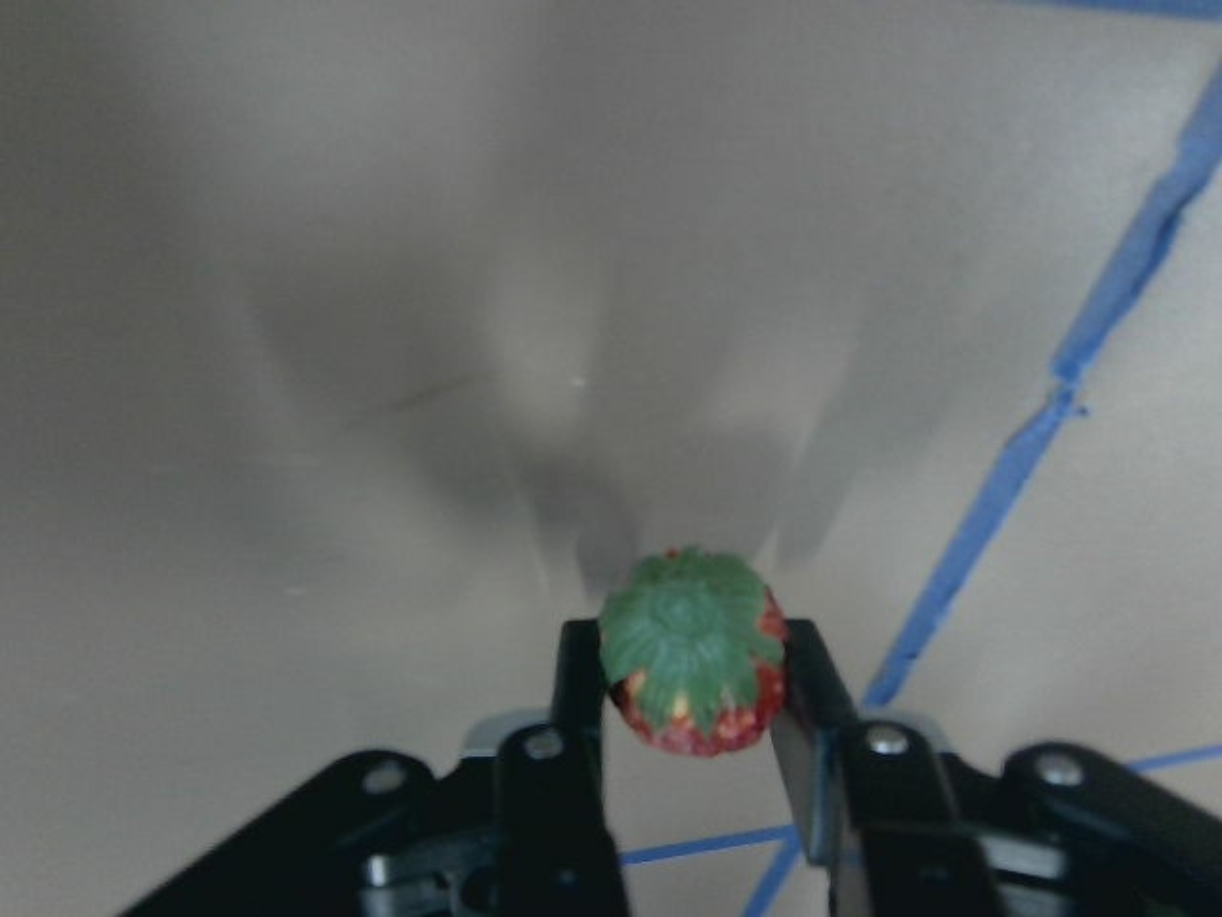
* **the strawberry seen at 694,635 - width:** 3 cm
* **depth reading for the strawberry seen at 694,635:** 14 cm
